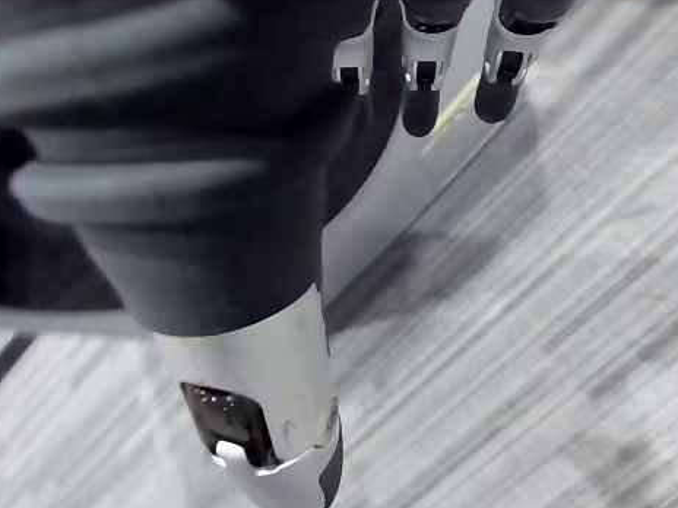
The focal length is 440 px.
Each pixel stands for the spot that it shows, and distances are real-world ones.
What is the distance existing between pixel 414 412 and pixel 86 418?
0.773 m

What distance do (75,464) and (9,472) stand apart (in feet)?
0.900

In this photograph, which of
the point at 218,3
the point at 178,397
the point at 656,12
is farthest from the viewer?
the point at 178,397

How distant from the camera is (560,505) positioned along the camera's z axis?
494 mm

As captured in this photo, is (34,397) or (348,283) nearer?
(348,283)

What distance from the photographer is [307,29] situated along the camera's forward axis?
0.146 ft

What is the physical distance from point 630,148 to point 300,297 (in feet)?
2.019

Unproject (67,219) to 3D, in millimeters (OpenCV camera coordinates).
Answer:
(-30, -4, 52)

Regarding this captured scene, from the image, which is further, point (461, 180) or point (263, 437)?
point (461, 180)

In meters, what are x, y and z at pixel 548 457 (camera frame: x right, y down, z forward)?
(0.245, 0.238, 0.511)

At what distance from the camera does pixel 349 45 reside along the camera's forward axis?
9.9 centimetres

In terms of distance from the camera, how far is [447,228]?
2.125 feet

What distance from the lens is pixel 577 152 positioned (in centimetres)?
56.5

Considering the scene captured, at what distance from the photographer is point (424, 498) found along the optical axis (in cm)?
58.1

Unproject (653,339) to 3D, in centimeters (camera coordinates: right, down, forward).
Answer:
(35.4, 9.7, 47.7)

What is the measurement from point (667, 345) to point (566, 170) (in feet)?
0.801

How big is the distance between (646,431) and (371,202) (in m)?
0.406

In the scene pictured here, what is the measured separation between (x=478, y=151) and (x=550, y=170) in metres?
0.102

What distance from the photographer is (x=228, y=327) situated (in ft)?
0.201

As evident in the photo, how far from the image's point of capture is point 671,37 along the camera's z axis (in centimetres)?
52.9

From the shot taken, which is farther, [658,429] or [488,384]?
[488,384]

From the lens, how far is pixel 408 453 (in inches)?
23.89

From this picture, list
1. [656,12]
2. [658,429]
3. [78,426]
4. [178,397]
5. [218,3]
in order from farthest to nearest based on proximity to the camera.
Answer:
[78,426]
[178,397]
[656,12]
[658,429]
[218,3]
